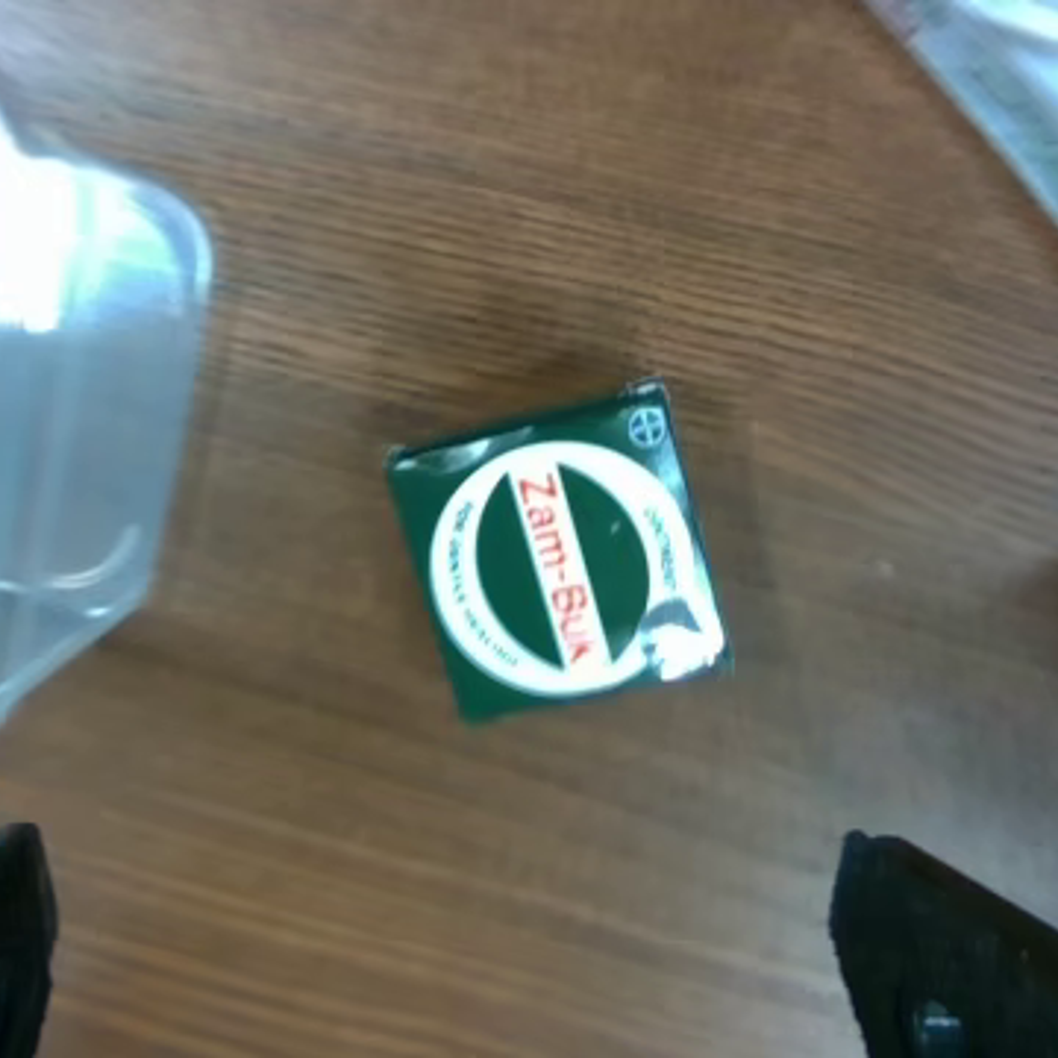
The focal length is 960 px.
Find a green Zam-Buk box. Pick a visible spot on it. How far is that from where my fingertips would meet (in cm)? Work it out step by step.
Where the fingertips would meet: at (465, 875), depth ~ 9.5 cm
Green Zam-Buk box: at (545, 501), depth ~ 19.6 cm
Forward = object depth - fingertip depth = 19.6 - 9.5 = 10.1 cm
Right of the fingertips ~ 1.6 cm
Down from the fingertips ~ -4.0 cm
Total distance = sqrt(forward**2 + right**2 + down**2) = sqrt(10.1**2 + 1.6**2 + (-4.0)**2) = 11.0 cm
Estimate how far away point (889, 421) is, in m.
0.212
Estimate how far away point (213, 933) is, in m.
0.264
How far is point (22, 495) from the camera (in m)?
0.243
